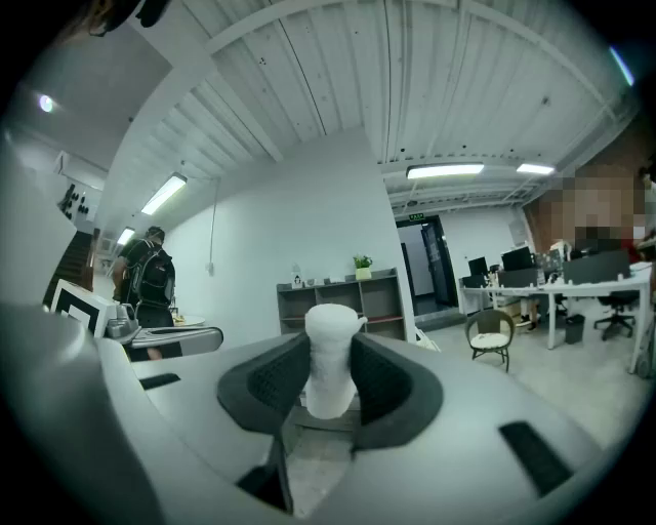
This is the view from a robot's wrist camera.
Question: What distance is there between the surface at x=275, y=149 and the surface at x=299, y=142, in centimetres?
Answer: Best guess: 34.9 centimetres.

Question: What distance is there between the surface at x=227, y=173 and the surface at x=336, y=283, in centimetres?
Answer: Best guess: 210.7 centimetres.

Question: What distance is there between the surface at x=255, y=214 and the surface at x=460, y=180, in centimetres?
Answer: Best guess: 352.2 centimetres.

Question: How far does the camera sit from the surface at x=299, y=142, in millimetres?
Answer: 1516 millimetres.

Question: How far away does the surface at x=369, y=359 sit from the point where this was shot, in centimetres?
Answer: It's about 8.1 centimetres away.

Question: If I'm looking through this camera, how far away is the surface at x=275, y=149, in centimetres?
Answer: The depth is 135.0 centimetres.

